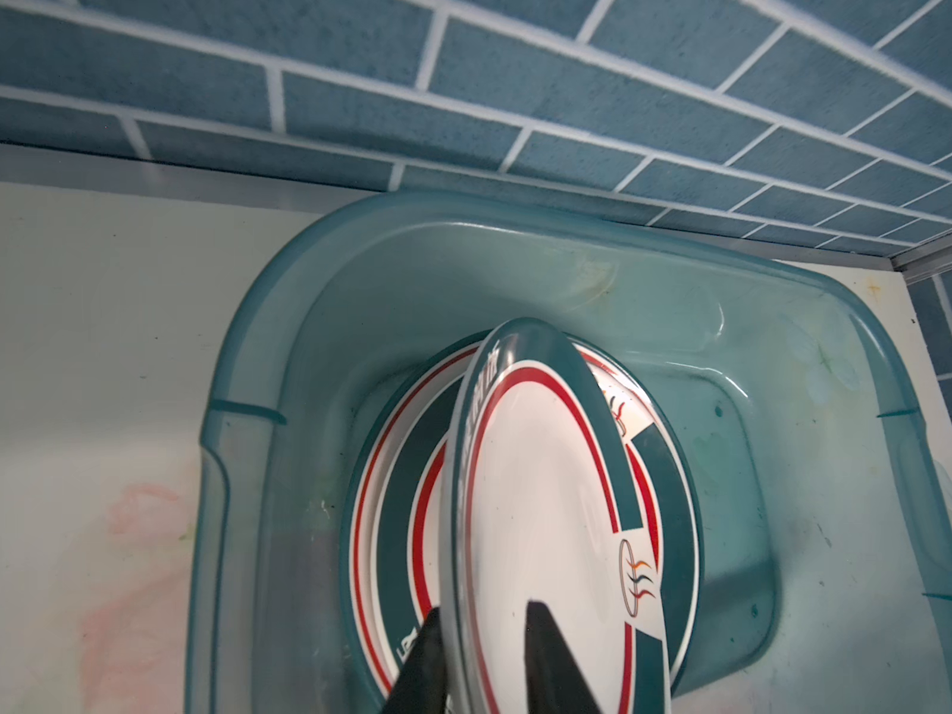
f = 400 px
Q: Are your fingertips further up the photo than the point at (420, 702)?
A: Yes
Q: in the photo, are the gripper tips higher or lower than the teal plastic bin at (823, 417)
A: Lower
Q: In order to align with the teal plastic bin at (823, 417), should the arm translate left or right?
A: Right
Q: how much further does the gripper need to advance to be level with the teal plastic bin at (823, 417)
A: Roughly 17.9cm
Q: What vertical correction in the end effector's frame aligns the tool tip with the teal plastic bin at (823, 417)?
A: Down 6.0cm
